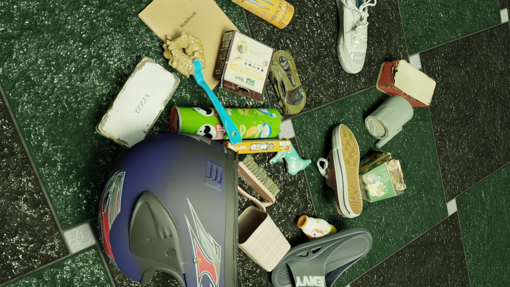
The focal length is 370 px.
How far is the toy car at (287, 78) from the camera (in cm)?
86.4
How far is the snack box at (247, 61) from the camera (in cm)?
79.3
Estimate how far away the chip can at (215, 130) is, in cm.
78.0
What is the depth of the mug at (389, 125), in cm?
100.8
